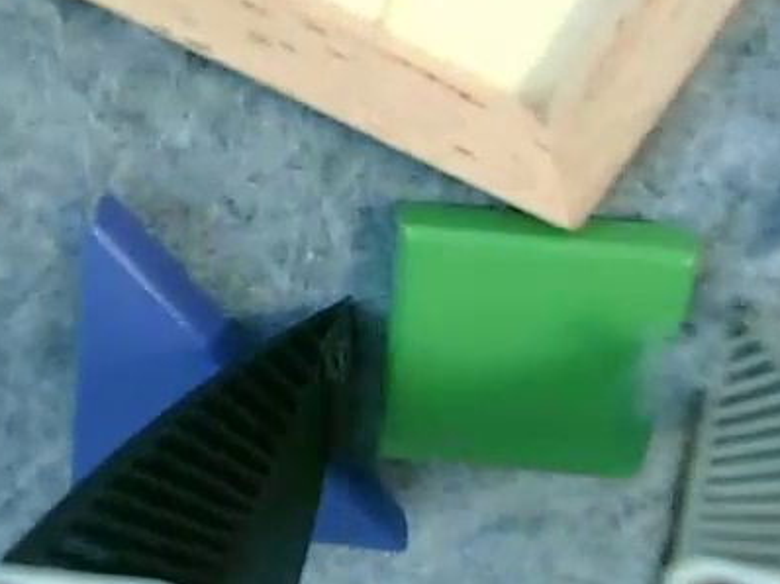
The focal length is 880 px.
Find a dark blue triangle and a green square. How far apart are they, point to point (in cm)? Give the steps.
Dark blue triangle: at (155, 338), depth: about 11.2 cm
Green square: at (526, 324), depth: about 10.7 cm
Gap in the image plane: about 4.6 cm
Depth gap = 11.2 - 10.7 = 0.5 cm
Total distance = sqrt(gap in the image plane^2 + depth gap^2) = sqrt(4.6^2 + 0.5^2) = 4.6 cm
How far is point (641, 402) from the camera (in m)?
0.108
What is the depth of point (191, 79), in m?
0.105
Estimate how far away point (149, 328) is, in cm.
11.1
